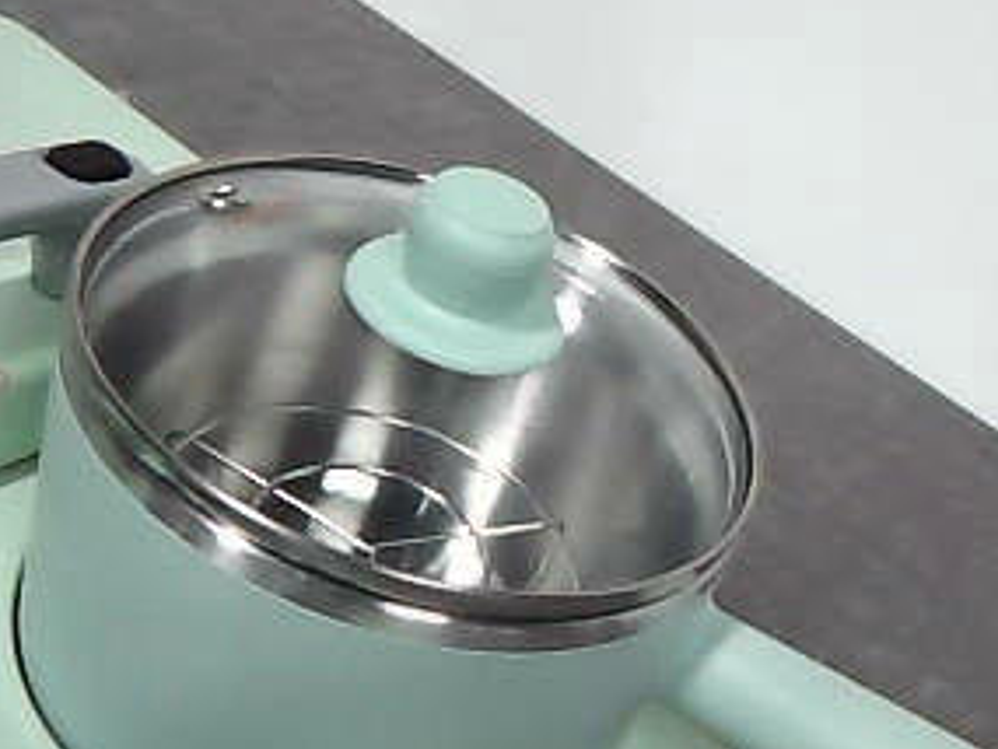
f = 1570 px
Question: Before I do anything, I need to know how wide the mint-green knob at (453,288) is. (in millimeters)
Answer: approximately 42 mm

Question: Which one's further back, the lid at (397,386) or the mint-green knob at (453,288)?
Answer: the lid

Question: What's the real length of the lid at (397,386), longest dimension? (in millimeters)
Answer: approximately 152 mm

